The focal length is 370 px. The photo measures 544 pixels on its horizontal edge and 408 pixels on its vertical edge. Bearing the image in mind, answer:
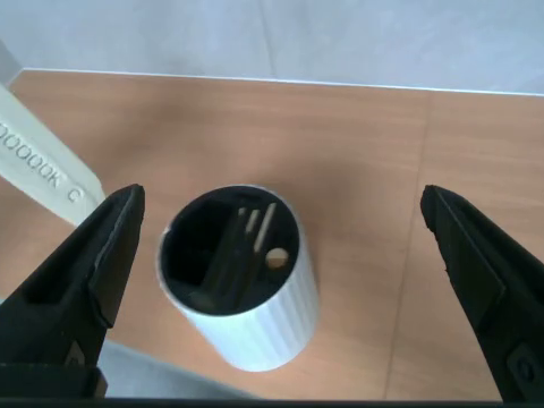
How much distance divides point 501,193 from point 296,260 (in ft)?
1.370

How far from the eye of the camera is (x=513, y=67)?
2.083 feet

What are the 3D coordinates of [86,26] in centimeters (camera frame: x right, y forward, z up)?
(-43.1, 83.8, 41.3)

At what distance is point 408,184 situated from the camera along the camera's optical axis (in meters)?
0.628

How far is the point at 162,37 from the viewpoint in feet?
2.622

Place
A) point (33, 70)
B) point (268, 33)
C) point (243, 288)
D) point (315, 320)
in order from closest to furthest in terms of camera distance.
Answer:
1. point (243, 288)
2. point (315, 320)
3. point (268, 33)
4. point (33, 70)

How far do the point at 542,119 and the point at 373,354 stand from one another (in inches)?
19.38

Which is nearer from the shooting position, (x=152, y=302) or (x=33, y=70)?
(x=152, y=302)

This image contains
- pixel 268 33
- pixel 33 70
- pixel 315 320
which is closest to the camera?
pixel 315 320

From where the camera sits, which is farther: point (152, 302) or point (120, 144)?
point (120, 144)

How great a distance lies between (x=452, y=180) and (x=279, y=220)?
376mm

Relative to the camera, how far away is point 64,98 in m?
0.946

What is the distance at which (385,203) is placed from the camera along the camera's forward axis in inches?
24.10

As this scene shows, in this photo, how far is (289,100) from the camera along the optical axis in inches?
30.62

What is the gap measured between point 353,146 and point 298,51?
22.1 cm

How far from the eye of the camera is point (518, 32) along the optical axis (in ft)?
1.932

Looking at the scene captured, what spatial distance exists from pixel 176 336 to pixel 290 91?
532mm

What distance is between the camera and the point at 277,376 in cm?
48.5

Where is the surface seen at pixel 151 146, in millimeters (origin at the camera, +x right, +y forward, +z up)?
(-267, 808, 127)

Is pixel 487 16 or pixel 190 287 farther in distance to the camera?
pixel 487 16

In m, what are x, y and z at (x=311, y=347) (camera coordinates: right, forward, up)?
(0.052, 0.500, -0.193)

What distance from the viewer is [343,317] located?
1.698 ft

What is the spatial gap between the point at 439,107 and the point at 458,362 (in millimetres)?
447
